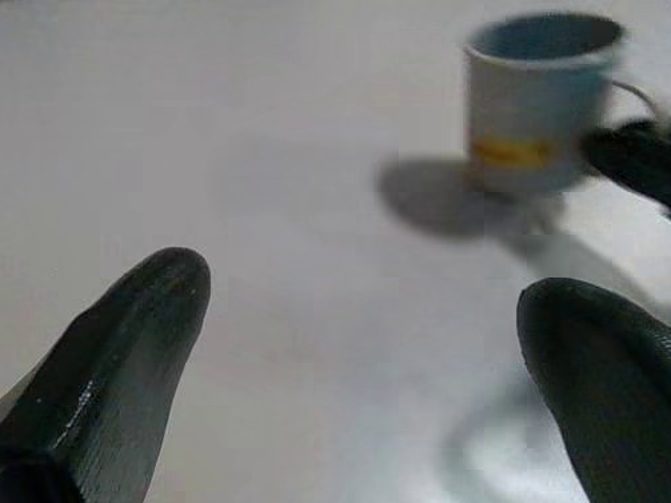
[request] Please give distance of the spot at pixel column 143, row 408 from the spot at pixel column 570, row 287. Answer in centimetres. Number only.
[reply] 6.8
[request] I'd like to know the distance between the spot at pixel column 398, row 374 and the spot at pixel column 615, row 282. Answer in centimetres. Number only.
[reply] 13.6
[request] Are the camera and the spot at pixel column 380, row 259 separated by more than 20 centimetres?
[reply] yes
